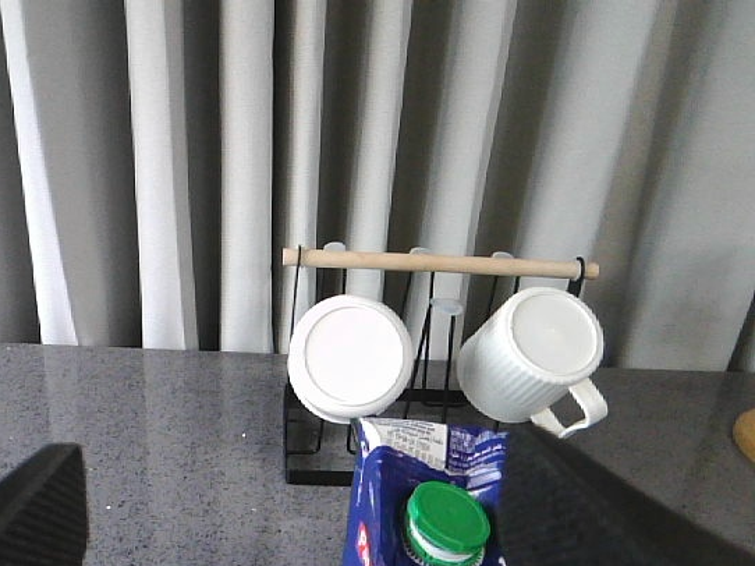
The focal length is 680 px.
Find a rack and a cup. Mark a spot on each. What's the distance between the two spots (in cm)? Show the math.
Rack: at (319, 446), depth ≈ 57.8 cm
Cup: at (536, 352), depth ≈ 47.4 cm
Gap across the image ≈ 17.3 cm
Depth gap = 57.8 − 47.4 = 10.4 cm
Total distance = √(gap across the image² + depth gap²) = √(17.3² + 10.4²) = 20.2 cm
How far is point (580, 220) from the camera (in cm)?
64.5
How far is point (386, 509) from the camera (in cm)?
25.8
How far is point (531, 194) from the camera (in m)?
0.662
